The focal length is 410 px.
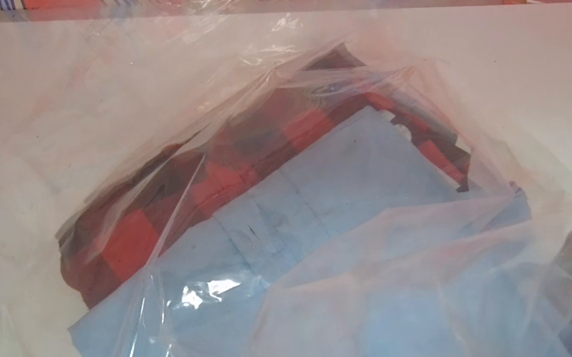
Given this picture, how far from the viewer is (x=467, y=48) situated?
18.25 inches

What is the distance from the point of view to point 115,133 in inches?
15.33

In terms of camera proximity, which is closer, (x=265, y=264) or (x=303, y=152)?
(x=265, y=264)

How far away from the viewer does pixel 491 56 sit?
1.512 ft

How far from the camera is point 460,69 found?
451 mm

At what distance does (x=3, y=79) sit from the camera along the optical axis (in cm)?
41.0

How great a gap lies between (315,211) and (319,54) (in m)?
0.22

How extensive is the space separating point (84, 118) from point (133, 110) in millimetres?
51

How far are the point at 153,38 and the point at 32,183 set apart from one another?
193mm

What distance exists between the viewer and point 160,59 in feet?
1.43

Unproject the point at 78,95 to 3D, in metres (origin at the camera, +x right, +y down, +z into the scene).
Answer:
(-0.215, -0.079, 0.407)

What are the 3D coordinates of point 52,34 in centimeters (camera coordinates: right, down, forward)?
(-26.0, -14.8, 44.1)

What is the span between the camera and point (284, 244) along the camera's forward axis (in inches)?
10.45

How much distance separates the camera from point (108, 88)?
41.3 centimetres

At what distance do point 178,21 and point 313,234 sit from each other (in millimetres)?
305

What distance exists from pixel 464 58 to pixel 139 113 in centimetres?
33.5

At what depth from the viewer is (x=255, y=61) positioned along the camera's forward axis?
439 millimetres

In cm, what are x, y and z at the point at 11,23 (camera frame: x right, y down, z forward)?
(-31.0, -16.3, 44.5)

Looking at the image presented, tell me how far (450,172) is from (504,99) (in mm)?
168

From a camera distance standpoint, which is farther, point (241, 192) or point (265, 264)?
point (241, 192)
